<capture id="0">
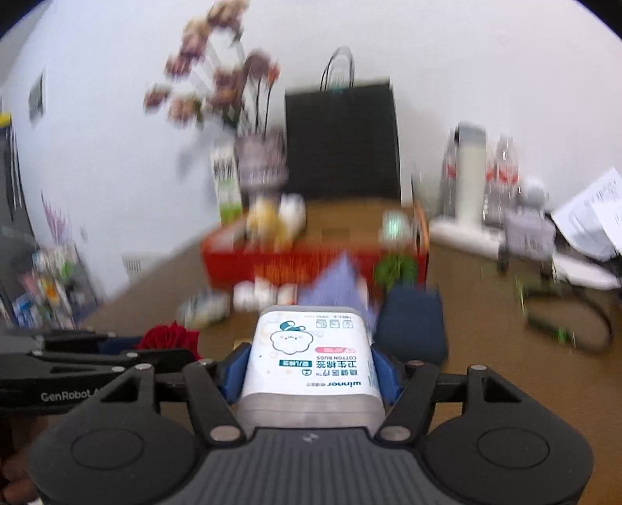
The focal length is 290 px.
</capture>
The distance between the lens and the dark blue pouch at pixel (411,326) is 10.1 inches.
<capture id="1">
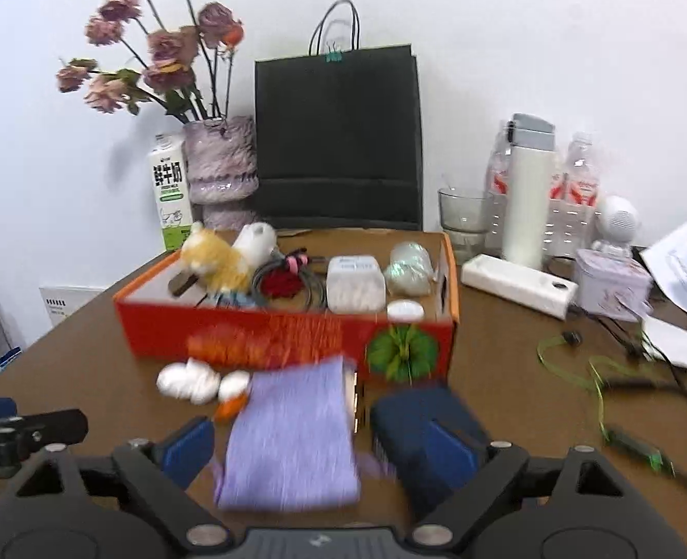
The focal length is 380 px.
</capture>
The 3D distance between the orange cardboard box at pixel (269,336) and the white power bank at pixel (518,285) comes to 12.1 inches.
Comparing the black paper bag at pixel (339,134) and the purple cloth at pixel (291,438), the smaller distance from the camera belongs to the purple cloth.
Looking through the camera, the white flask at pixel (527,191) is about 18.0 inches away.
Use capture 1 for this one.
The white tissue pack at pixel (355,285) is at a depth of 16.6 inches.
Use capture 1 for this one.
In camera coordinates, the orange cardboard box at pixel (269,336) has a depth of 12.2 inches.
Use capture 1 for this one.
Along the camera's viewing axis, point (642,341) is 13.7 inches out.
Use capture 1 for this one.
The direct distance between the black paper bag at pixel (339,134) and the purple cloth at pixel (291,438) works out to 17.1 inches.
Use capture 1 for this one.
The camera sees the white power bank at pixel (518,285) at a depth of 17.2 inches.
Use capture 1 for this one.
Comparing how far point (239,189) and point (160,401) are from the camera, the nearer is point (160,401).
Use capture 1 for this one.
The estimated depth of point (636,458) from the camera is 8.2 inches.
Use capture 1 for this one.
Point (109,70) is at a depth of 26.5 inches.
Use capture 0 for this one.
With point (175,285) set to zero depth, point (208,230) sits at 18.5 inches.
